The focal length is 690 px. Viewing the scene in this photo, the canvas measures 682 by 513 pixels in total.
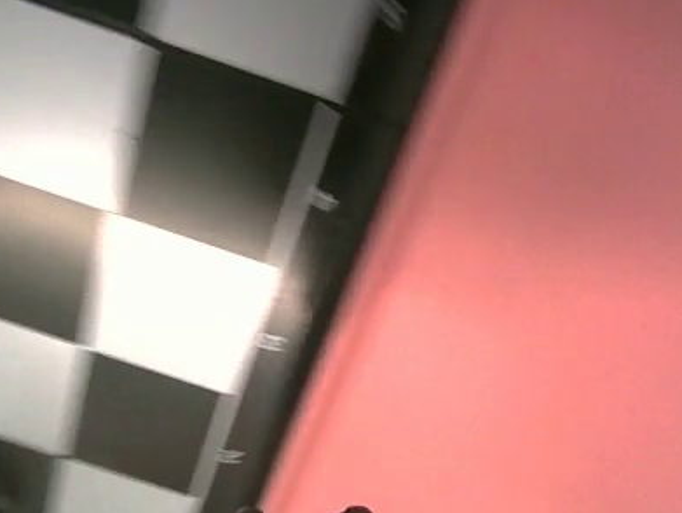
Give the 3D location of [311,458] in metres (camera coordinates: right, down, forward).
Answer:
(-0.007, 0.049, 0.162)

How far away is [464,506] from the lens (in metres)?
0.167

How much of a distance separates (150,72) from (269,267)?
0.040 metres

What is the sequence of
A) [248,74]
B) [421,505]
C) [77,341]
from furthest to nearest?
[421,505], [77,341], [248,74]

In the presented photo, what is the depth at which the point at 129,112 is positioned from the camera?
0.119m

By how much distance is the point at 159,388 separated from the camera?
14.2cm

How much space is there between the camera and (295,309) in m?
0.133

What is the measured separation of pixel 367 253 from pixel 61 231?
5.8 centimetres

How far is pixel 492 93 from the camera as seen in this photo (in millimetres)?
127

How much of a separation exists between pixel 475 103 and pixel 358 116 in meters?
0.024

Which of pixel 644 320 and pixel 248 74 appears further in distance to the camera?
pixel 644 320

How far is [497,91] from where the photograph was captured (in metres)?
0.127

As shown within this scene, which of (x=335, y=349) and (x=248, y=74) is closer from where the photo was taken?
(x=248, y=74)

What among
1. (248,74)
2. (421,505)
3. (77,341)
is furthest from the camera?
(421,505)

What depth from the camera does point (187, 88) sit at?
0.117 m

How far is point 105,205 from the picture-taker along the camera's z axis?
12.6 cm

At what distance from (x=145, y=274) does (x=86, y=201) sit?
0.058 feet

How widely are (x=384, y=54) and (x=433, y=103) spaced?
0.042 feet

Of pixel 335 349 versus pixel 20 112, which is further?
pixel 335 349

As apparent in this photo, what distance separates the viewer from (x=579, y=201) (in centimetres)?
13.4

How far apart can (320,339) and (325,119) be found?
0.142 ft

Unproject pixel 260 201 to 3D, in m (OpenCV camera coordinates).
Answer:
(-0.015, -0.010, 0.124)

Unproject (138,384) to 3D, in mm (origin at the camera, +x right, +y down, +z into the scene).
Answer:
(-43, 27, 141)
